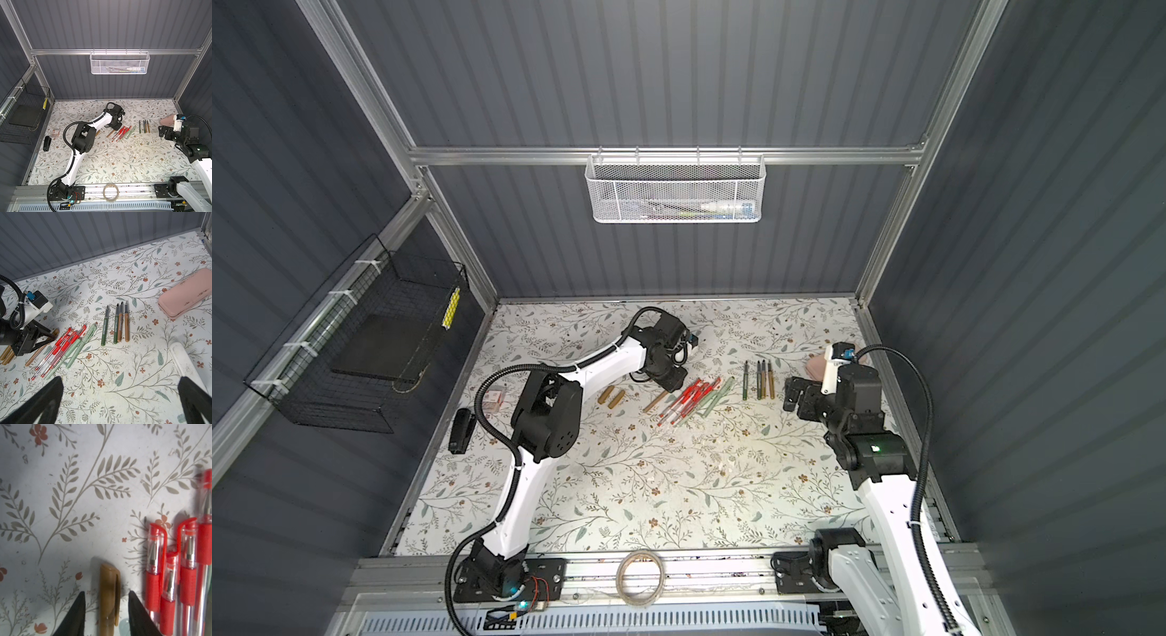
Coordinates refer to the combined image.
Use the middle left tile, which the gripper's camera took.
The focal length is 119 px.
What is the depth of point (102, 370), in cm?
31.5
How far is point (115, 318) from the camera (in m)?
0.36
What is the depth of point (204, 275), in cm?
32.2
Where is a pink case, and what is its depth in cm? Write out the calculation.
Pixel: (191, 293)
Edge pixels: (183, 280), (198, 302)
Apparent size = √((198 - 183)² + (302 - 280)²) = 27 px
Actual size ≈ 7.0 cm
Distance from the camera = focal length × actual size / apparent size = 119 × 7.0 / 27 = 30.9 cm
